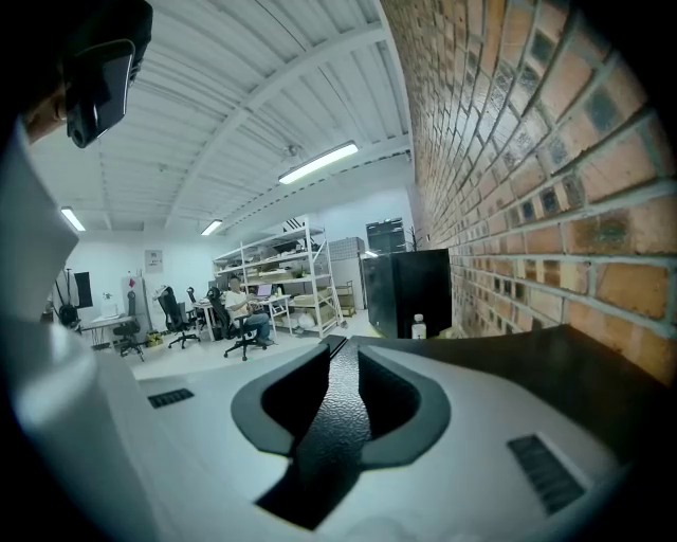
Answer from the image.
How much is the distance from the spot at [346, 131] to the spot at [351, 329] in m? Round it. 3.2 meters
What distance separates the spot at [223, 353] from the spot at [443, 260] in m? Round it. 3.1 meters
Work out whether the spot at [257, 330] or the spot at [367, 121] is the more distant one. the spot at [257, 330]
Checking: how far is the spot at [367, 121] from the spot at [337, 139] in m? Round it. 0.5 meters
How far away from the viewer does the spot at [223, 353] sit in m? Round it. 2.1 meters
